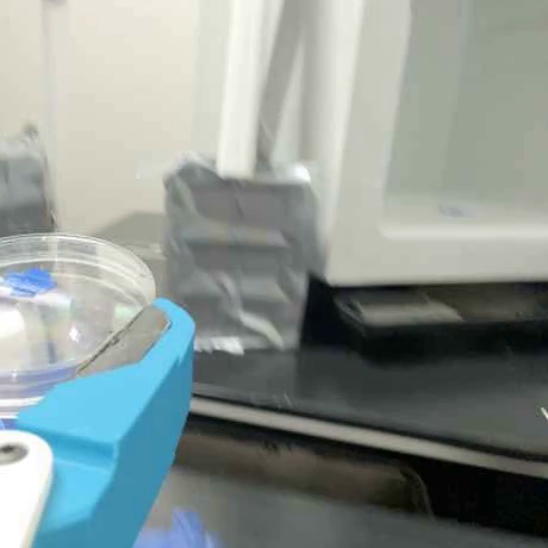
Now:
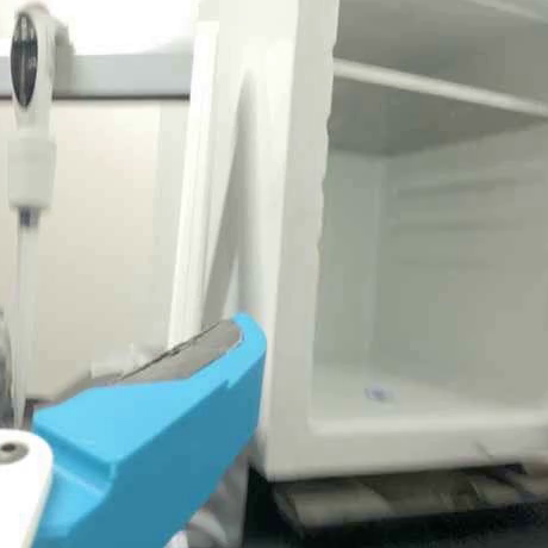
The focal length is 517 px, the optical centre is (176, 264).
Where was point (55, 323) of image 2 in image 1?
[94, 172]
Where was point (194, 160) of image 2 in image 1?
out of view
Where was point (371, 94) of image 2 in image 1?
out of view
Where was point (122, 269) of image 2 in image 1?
[160, 113]
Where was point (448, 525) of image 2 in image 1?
[524, 336]
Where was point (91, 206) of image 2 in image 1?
[125, 40]
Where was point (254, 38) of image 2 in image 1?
out of view
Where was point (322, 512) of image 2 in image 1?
[388, 315]
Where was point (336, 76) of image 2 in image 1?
out of view
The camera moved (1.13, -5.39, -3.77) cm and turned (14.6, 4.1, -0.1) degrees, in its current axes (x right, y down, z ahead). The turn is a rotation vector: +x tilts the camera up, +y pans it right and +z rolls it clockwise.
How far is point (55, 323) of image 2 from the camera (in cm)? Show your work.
In image 1: (94, 172)
Lens distortion: small
Without the rotation = (94, 172) rotated by (-14.6, -4.1, 0.1) degrees = (57, 304)
Disparity in y = 304 - 323 = -19 px
Pixels from centre = 304 - 264 = 40 px
Depth = (focal length * move down - pixels from centre * move ahead) / disparity = (517 * (-5.39) - 40 * (-3.77)) / (-19) = (-2786.63 - (-150.8)) / (-19) = -2635.83 / (-19) = 138.7 cm
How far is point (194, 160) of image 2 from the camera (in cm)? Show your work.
In image 1: out of view, so can't triangulate
Depth by eye ≈ 40.7 cm
